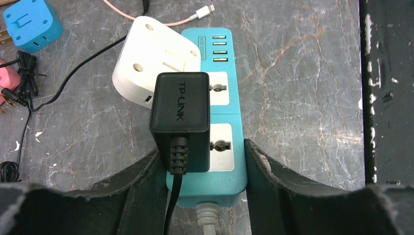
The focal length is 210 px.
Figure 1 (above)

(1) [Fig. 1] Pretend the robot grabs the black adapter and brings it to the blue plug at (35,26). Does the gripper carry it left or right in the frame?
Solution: left
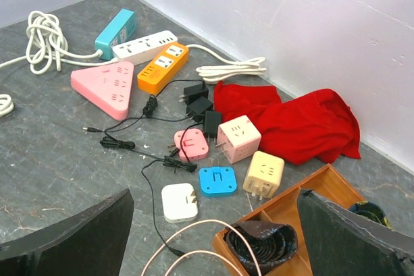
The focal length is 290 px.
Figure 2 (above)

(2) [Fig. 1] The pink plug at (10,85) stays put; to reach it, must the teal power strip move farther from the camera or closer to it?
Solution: farther
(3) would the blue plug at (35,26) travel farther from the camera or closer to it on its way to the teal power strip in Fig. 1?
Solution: closer
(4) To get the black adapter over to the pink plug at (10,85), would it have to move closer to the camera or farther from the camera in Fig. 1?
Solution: farther
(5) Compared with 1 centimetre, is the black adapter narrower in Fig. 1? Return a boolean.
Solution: False
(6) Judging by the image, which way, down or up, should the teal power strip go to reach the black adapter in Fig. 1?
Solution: up
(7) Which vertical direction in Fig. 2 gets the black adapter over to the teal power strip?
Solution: up
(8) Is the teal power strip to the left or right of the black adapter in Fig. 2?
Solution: left
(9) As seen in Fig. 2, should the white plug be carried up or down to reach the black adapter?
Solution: up
